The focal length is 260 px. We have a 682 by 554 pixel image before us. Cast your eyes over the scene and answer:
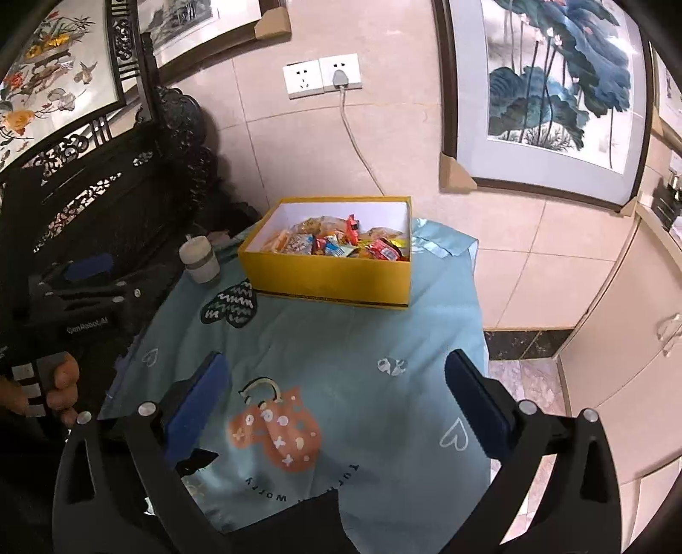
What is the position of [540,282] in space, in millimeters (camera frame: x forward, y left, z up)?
(710, -700, -13)

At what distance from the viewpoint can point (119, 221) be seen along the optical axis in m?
0.422

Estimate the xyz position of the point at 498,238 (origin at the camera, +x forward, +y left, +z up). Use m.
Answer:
(0.644, -0.459, 0.117)

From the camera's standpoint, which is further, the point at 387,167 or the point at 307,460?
the point at 387,167

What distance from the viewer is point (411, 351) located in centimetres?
41.3

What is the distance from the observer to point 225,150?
2.012 feet

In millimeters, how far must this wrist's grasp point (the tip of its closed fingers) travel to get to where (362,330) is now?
337

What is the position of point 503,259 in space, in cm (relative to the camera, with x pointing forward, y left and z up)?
(68.8, -50.6, 5.9)

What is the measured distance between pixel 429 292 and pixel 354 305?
0.494ft

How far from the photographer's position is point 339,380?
15.52 inches

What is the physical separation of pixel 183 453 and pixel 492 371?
1307 mm

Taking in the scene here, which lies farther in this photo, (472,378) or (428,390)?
(428,390)

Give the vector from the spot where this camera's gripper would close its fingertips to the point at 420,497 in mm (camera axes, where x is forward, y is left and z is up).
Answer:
(111, -107, -247)

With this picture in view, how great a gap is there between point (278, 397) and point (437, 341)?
0.915 feet

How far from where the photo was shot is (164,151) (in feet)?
1.705

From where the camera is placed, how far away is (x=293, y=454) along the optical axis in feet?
1.020

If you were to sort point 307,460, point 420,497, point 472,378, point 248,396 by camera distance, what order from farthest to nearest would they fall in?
1. point 248,396
2. point 307,460
3. point 420,497
4. point 472,378

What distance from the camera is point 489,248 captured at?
2.212 feet

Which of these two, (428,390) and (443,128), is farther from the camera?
(443,128)

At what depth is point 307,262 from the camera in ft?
1.461

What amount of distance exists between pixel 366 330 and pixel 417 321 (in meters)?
0.093

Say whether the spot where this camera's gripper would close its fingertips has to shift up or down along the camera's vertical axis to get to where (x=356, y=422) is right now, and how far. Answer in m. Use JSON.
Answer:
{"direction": "down", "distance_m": 0.171}

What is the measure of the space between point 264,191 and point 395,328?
51.3 cm

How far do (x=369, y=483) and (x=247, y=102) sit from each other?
31.06 inches

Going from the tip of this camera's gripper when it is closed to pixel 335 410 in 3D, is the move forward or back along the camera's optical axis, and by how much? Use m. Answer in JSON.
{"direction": "forward", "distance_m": 0.228}

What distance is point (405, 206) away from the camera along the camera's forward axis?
560 millimetres

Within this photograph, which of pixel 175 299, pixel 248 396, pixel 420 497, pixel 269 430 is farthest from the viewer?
pixel 175 299
